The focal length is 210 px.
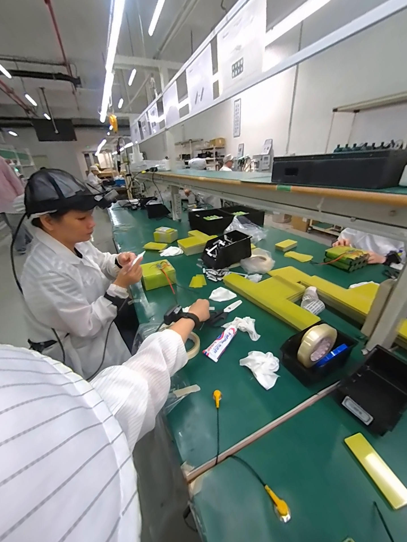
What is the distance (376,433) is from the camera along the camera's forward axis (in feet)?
1.29

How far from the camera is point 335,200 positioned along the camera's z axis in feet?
1.55

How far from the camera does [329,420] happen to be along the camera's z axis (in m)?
0.43

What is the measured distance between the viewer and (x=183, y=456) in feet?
1.28

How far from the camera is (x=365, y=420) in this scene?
1.328ft

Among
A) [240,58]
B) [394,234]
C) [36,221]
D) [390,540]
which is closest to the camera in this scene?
[390,540]

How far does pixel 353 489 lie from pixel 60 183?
0.99 metres

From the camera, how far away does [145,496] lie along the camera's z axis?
0.56 m

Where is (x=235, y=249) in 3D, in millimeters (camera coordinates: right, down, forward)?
(160, -110, 1043)

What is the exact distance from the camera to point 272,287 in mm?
824

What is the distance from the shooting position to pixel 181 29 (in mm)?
1081

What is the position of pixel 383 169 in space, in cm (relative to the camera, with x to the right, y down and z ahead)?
(33.3, -18.8, 38.5)

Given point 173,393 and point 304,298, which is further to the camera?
point 304,298

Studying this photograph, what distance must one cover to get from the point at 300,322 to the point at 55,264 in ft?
2.61

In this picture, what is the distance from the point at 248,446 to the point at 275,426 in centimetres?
7.0

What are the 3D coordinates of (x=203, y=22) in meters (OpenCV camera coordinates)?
(-0.001, -1.201, 1.003)

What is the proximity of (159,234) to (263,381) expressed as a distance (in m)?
1.15

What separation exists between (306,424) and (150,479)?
18.78 inches

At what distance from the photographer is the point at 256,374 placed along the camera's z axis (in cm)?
52.4

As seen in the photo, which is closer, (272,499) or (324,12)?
(272,499)

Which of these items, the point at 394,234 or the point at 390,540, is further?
the point at 394,234

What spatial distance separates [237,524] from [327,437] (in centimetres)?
21.7

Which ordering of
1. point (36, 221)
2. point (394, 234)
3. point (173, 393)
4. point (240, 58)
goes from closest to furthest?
point (394, 234), point (173, 393), point (36, 221), point (240, 58)
